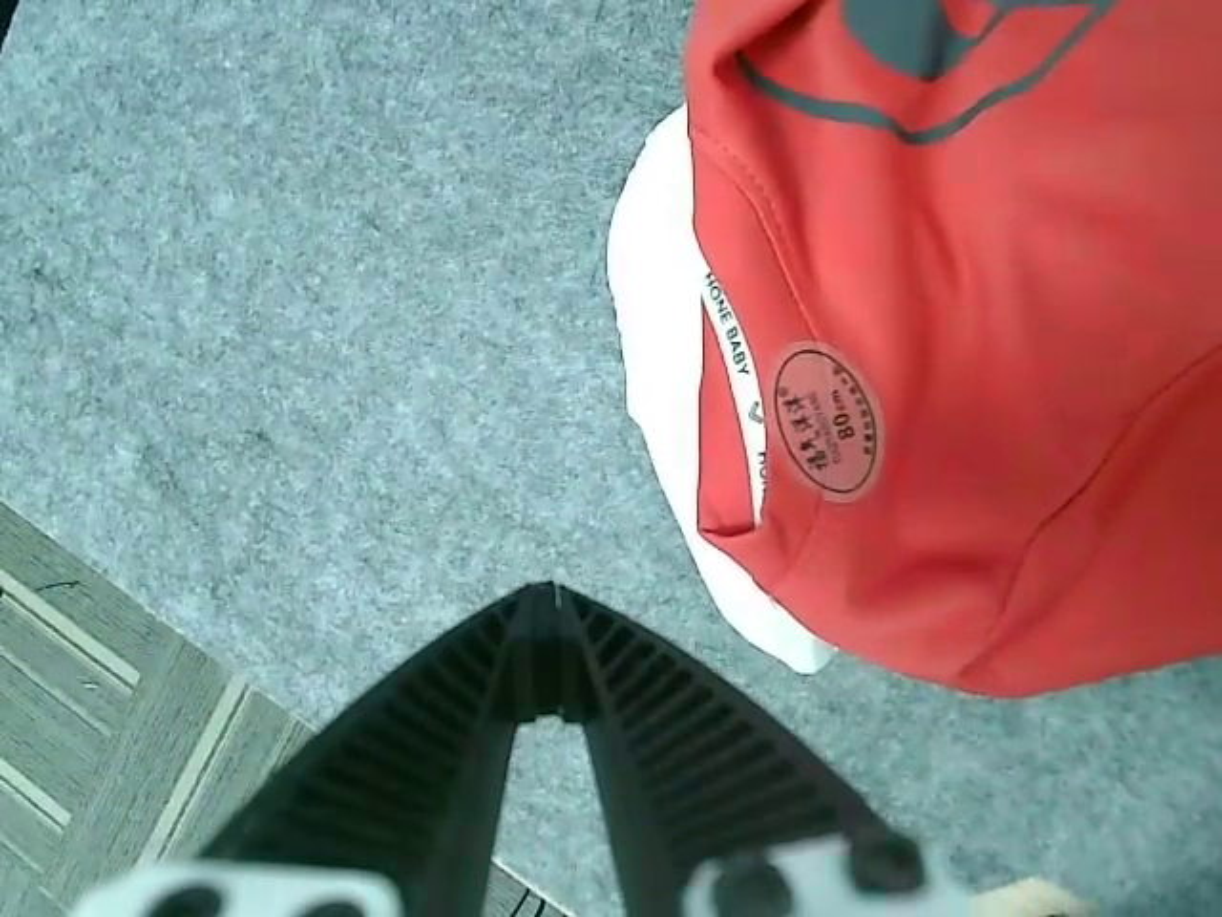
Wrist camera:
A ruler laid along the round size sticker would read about 34mm.
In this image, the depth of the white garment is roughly 233mm.
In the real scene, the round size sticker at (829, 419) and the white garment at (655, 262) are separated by 70mm, point to point.
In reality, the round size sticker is 23mm wide.
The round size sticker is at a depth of 194mm.
